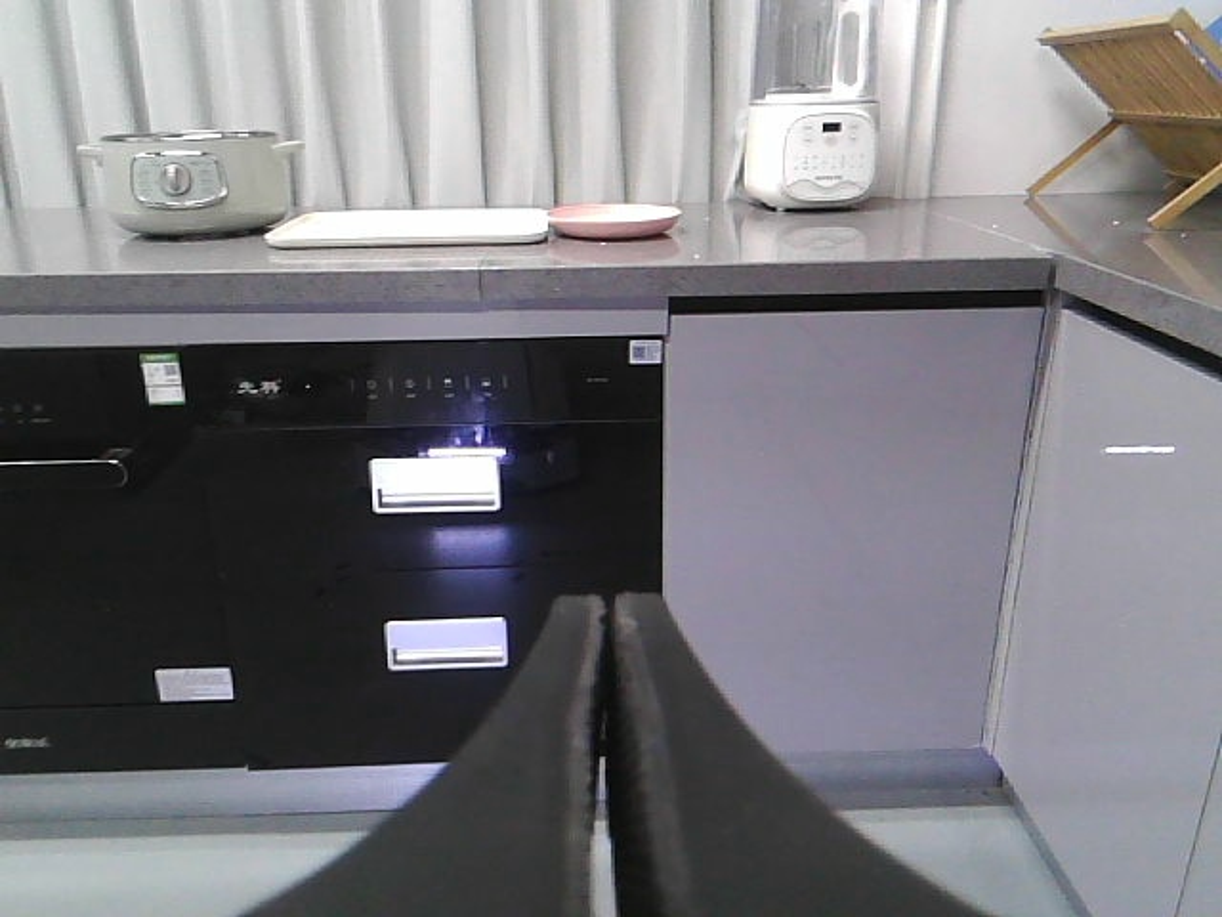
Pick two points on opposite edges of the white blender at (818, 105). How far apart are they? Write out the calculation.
Physical span ≈ 19.8 cm
Edges: (751, 105), (877, 105)
Apparent span = 877 - 751 = 126 px
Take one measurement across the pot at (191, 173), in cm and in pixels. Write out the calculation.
Physical span ≈ 13.7 cm
Edges: (189, 130), (194, 233)
Apparent span = √((194 - 189)² + (233 - 130)²) = 103 px
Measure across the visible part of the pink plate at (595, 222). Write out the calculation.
Physical span ≈ 17.2 cm
Edges: (550, 222), (674, 222)
Apparent span = 674 - 550 = 124 px
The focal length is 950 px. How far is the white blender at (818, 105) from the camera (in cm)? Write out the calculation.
Distance from the camera = focal length × physical span / apparent span = 950 × 19.8 / 126 = 149.3 cm
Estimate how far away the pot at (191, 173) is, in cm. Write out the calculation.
Distance from the camera = focal length × physical span / apparent span = 950 × 13.7 / 103 = 126.4 cm
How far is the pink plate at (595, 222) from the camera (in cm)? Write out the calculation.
Distance from the camera = focal length × physical span / apparent span = 950 × 17.2 / 124 = 131.8 cm
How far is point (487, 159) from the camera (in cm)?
171.0
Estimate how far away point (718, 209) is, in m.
1.62
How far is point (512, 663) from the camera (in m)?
1.33
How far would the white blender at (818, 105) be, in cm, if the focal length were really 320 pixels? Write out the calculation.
Distance from the camera = focal length × physical span / apparent span = 320 × 19.8 / 126 = 50.3 cm
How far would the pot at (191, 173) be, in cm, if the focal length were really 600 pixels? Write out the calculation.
Distance from the camera = focal length × physical span / apparent span = 600 × 13.7 / 103 = 79.8 cm
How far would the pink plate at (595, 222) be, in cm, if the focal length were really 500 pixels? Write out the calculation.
Distance from the camera = focal length × physical span / apparent span = 500 × 17.2 / 124 = 69.4 cm
